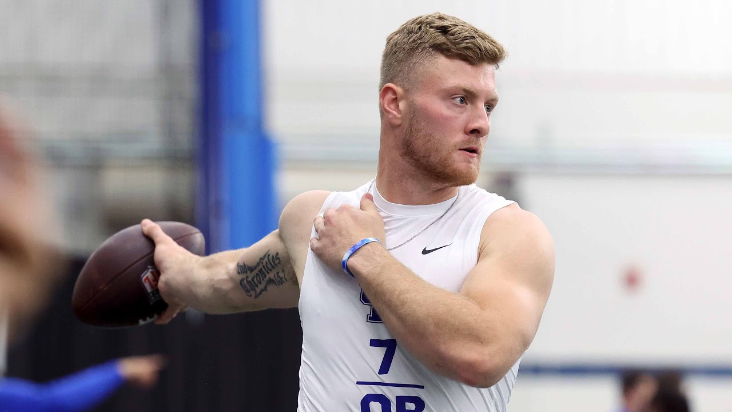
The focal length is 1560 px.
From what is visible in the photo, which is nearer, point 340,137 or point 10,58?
point 10,58

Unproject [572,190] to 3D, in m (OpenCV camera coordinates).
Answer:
(2.39, -0.18, 18.08)

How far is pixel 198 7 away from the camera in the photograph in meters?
11.5

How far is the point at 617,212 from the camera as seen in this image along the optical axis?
713 inches

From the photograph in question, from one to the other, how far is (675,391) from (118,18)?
18.4ft

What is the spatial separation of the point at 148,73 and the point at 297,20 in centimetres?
532

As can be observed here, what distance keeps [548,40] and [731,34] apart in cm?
221

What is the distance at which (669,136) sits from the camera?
19.2 meters

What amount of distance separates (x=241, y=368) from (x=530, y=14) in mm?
8692

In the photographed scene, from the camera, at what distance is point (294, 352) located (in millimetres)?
11625

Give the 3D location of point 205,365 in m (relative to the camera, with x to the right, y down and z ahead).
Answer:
(-1.18, 1.18, 11.48)

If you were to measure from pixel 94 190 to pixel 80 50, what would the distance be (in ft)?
3.94

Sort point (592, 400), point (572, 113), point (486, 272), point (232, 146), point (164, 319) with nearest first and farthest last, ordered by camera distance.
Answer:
point (486, 272)
point (164, 319)
point (232, 146)
point (592, 400)
point (572, 113)

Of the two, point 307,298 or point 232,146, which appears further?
point 232,146

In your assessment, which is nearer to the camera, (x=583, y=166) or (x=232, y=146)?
(x=232, y=146)

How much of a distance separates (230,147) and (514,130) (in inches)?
317

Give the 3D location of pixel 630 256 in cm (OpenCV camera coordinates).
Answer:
(303, 57, 1787)

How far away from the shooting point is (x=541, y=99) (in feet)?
61.7

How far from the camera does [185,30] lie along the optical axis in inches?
495

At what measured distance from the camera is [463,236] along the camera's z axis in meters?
4.55

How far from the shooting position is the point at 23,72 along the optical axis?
1279 cm

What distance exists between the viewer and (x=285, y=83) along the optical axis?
18062mm

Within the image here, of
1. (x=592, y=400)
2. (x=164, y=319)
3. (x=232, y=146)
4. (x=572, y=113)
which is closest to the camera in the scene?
(x=164, y=319)
